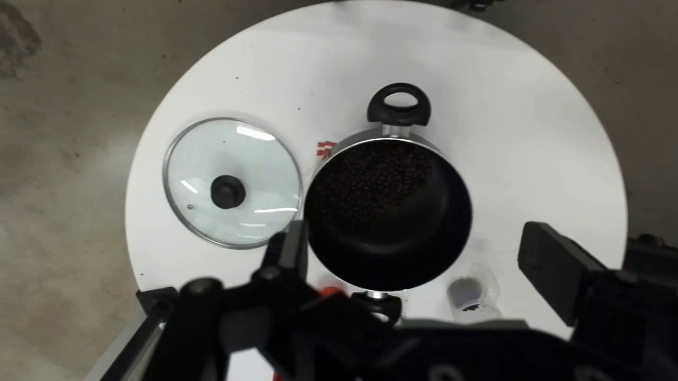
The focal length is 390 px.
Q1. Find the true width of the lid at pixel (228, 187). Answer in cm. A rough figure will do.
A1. 24 cm.

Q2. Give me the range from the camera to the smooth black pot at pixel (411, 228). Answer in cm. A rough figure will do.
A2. 66 cm.

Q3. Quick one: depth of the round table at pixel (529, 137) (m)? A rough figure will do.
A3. 0.62 m.

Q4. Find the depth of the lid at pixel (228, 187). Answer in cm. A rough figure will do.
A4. 63 cm.

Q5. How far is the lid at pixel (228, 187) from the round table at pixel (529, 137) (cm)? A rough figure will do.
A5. 49 cm.

